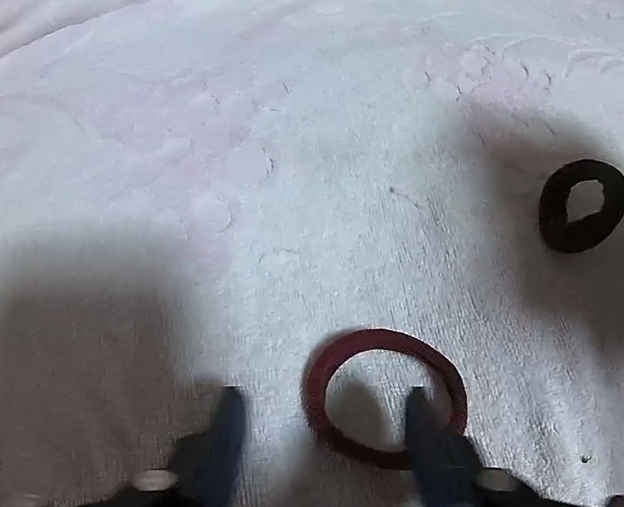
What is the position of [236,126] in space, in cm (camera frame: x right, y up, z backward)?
(-3.5, 6.0, -19.9)

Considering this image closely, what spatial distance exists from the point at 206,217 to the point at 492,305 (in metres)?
0.114

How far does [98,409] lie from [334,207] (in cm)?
11.5

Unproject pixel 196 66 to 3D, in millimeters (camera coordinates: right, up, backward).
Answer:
(-67, 110, -234)

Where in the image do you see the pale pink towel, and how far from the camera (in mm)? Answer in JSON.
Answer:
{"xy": [248, 153], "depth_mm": 189}

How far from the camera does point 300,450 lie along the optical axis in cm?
12.1

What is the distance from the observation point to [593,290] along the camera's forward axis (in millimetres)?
152

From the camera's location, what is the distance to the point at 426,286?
15.5 centimetres

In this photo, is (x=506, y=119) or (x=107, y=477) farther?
(x=506, y=119)

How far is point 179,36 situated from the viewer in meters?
0.264

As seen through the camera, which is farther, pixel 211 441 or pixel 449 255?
pixel 449 255

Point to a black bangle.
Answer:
(583, 215)

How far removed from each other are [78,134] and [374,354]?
0.183 meters

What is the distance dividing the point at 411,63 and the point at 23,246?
0.223 meters

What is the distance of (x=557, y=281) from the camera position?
0.155 metres

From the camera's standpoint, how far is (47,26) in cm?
30.3

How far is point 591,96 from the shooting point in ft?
0.764

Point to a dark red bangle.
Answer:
[384,400]

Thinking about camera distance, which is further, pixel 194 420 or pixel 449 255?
pixel 449 255

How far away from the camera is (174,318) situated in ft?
0.473
